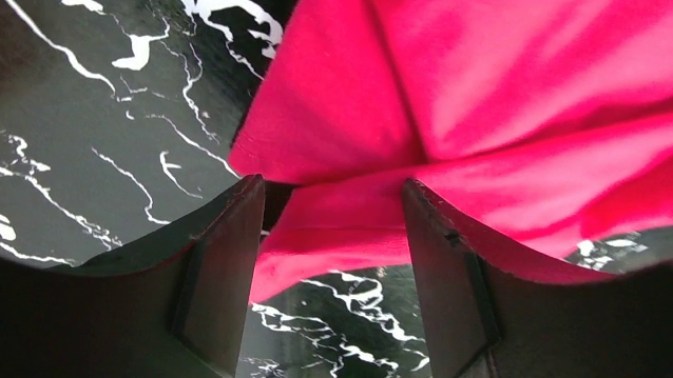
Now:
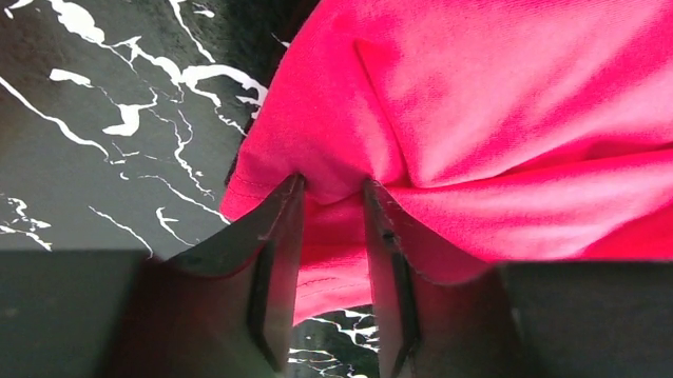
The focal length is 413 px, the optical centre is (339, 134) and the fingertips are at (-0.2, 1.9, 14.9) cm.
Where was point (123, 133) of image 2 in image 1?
[132, 66]
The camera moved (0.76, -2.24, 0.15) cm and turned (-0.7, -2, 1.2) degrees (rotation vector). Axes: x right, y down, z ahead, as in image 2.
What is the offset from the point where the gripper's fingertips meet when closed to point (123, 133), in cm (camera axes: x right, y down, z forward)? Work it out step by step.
Same point in image 1: (132, 66)
Lens distortion: small
Corrected for the turn = (132, 66) rotated by (0.7, 2, -1.2) degrees = (148, 66)
Parallax in y = 66 - 133 = -67 px
Pixels from centre = 66 - 134 = -68 px
Depth = (focal length * move down - pixels from centre * move ahead) / parallax = (413 * (-2.24) - (-68) * 0.15) / (-67) = (-925.12 - (-10.2)) / (-67) = -914.92 / (-67) = 13.7 cm
Right of the camera = (x - centre x) * depth / focal length = (123 - 339) * 13.7 / 413 = -7.2 cm
Down from the camera = (y - centre y) * depth / focal length = (133 - 134) * 13.7 / 413 = 0.0 cm
Offset = (right, down, depth) - fingertips = (-7.2, 0.0, 13.7) - (-0.2, 1.9, 14.9) = (-7.0, -1.9, -1.2) cm
Would closing now pinch that exact spot? no
